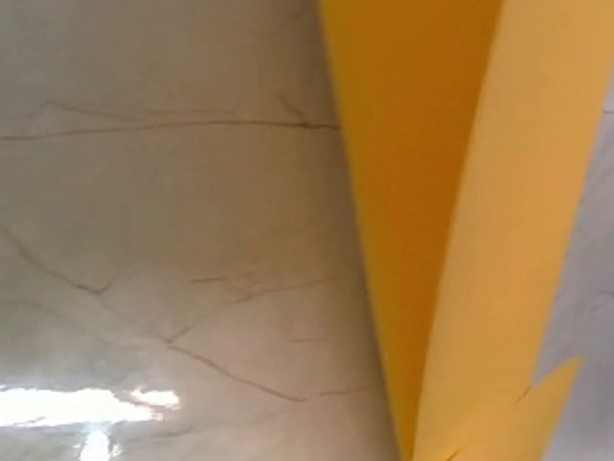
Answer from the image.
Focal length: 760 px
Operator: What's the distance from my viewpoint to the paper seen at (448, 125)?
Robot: Approx. 0.129 m.
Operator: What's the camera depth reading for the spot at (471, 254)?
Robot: Approx. 0.142 m.
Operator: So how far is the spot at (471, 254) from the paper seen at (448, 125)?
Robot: Approx. 0.027 m.
